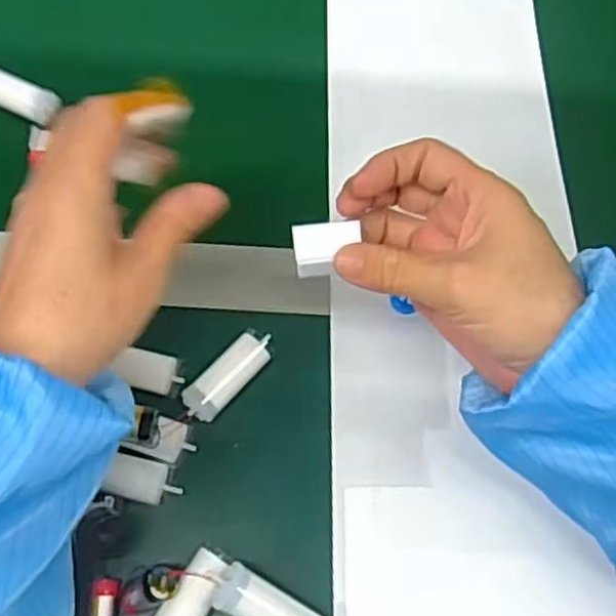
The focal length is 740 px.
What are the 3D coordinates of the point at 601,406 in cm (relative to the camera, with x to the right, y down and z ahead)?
(11.0, 3.6, 27.9)

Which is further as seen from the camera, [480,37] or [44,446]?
[480,37]

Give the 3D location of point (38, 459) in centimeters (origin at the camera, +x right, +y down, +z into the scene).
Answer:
(-9.1, 5.1, 25.9)

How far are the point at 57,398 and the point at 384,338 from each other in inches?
7.97

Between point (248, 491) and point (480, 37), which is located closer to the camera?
point (248, 491)

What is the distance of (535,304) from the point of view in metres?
0.29

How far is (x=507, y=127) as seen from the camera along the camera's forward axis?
1.611 feet

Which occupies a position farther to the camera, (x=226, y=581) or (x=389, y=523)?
(x=389, y=523)

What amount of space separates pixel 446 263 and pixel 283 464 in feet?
0.51

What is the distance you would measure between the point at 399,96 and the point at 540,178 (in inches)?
4.60

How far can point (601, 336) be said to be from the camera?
0.28 m

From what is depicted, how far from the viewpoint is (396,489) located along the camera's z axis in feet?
1.29

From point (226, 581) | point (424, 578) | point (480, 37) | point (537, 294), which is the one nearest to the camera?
point (537, 294)

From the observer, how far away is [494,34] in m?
0.52

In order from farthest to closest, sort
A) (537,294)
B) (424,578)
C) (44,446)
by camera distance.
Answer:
(424,578) > (537,294) > (44,446)

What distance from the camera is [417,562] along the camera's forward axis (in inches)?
15.05

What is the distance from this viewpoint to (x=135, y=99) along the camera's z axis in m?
0.32

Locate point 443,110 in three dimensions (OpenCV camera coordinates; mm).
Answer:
(95, -139, 509)

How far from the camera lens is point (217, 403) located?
392 mm

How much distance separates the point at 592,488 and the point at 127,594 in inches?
8.47

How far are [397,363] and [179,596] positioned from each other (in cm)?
15.9

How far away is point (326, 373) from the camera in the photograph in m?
0.41

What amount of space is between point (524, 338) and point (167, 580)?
0.637ft
